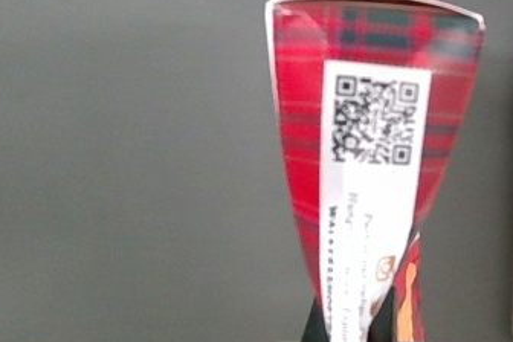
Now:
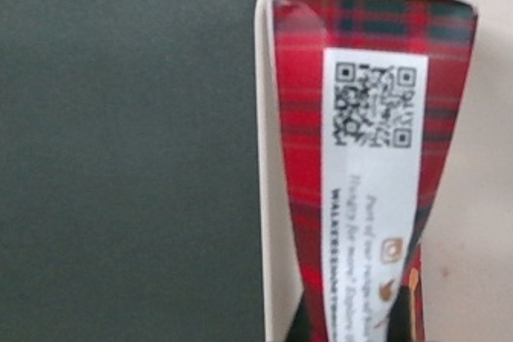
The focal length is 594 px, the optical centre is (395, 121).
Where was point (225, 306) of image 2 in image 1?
[491, 206]
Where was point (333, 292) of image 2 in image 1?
moved
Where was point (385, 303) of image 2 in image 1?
moved
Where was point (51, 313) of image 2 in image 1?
hidden
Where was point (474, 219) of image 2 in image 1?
out of view
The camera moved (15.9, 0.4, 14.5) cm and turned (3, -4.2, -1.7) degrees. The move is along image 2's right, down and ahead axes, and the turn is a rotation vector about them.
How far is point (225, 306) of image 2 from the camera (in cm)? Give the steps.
Match in image 1: (491, 206)
Lens distortion: small
Without the rotation = (491, 206) rotated by (-3, 4.2, 1.7) degrees = (534, 243)
Disparity in x = 534 - 225 = 309 px
Pixels from centre = 534 - 395 = 139 px
Depth = (focal length * move right - pixels from centre * move ahead) / disparity = (594 * 15.9 - 139 * 14.5) / 309 = (9444.6 - 2015.5) / 309 = 7429.1 / 309 = 24.0 cm
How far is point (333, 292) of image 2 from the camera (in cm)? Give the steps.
Match in image 1: it moved, so can't triangulate
Depth ~ 11.3 cm
